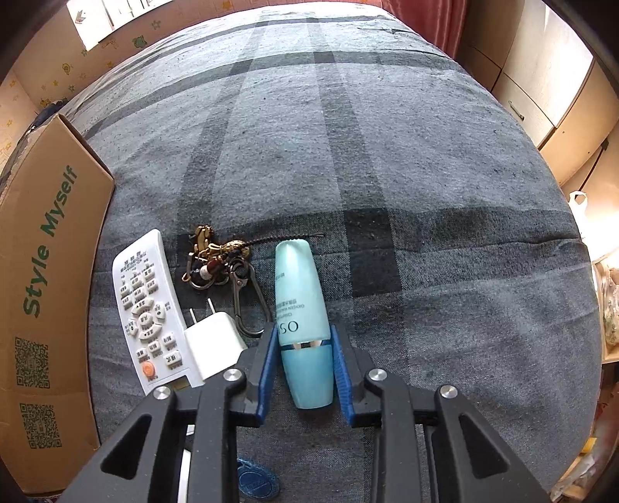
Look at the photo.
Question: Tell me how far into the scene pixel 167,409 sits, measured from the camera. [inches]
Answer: 2.3 in

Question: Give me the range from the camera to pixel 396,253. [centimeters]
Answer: 13.1 cm

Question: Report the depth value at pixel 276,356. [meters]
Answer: 0.106 m

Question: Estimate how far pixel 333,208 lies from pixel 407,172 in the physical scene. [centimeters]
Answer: 6.4 cm

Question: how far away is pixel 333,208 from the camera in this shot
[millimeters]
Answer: 144 mm

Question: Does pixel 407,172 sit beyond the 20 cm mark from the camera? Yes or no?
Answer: no

